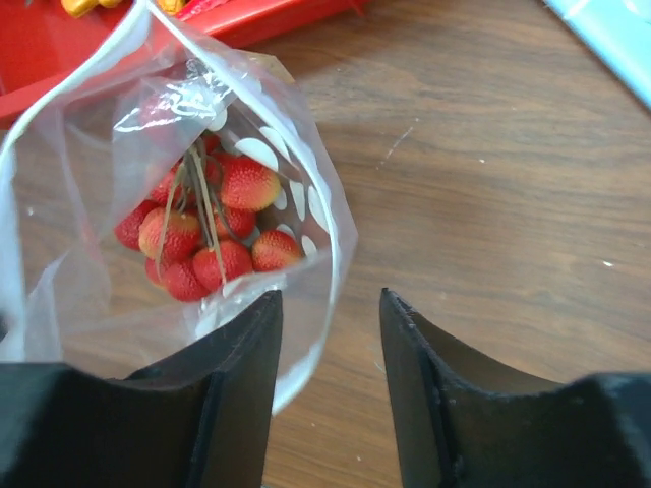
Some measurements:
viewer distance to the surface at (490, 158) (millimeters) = 268
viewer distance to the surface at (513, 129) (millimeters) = 260
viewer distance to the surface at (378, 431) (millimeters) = 338
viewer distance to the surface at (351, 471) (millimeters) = 355
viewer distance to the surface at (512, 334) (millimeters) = 289
